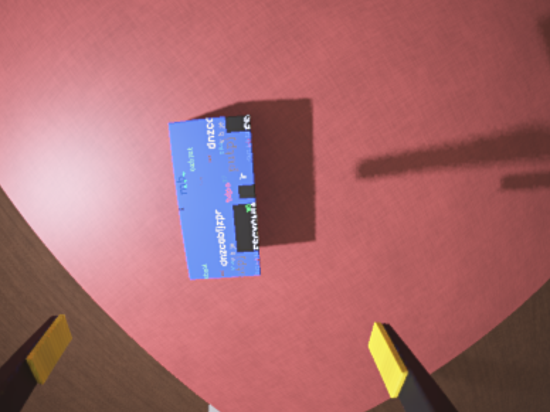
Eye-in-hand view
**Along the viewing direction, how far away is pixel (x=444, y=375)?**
117.4 centimetres.

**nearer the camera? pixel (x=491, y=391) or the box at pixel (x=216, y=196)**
The box at pixel (x=216, y=196).

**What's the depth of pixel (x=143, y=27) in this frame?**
19.0 centimetres.

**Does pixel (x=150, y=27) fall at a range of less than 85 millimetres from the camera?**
No.

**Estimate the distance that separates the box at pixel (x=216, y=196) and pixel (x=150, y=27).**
13.2 centimetres.

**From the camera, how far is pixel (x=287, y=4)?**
19.5 centimetres.

